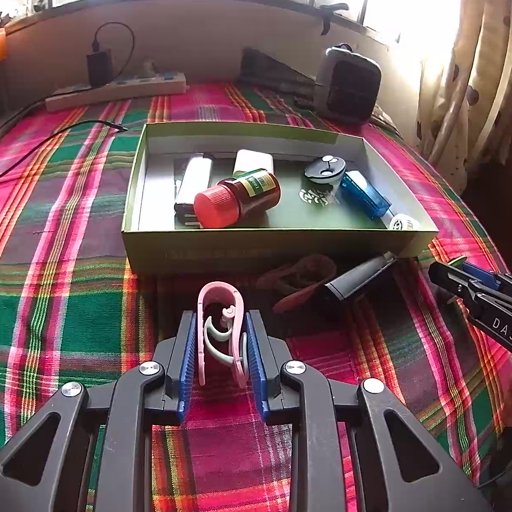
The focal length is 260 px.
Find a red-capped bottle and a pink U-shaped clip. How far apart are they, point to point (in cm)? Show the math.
Red-capped bottle: at (245, 194), depth ~ 16.2 cm
Pink U-shaped clip: at (217, 291), depth ~ 12.0 cm
Difference in the image plane ~ 5.8 cm
Depth difference = 16.2 - 12.0 = 4.2 cm
Straight-line distance = sqrt(difference in the image plane**2 + depth difference**2) = sqrt(5.8**2 + 4.2**2) = 7.2 cm
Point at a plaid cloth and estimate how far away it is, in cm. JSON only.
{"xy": [24, 299], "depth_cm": 13.3}
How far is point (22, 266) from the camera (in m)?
0.15
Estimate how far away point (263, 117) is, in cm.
32.2
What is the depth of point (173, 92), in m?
0.38
